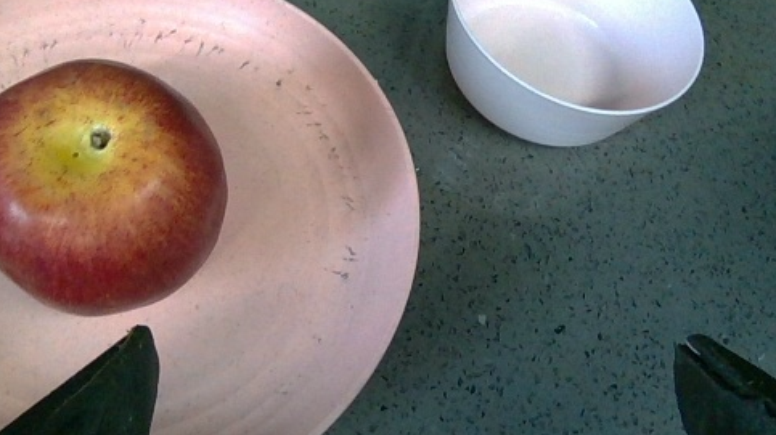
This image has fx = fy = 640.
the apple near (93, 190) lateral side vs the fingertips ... left
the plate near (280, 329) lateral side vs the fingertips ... left
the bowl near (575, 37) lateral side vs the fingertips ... right
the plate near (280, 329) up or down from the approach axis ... down
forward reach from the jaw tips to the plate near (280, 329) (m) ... 0.106
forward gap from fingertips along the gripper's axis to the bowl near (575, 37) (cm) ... 25.9
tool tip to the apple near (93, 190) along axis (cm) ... 7.7
